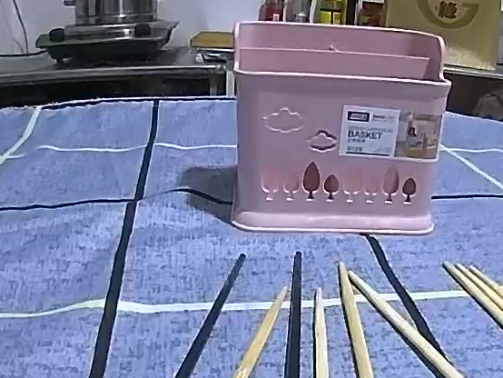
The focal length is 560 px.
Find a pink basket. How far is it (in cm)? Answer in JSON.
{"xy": [341, 111], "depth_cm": 35.3}
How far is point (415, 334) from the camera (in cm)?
27.1
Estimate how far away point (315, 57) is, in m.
0.381
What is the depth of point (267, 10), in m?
1.608
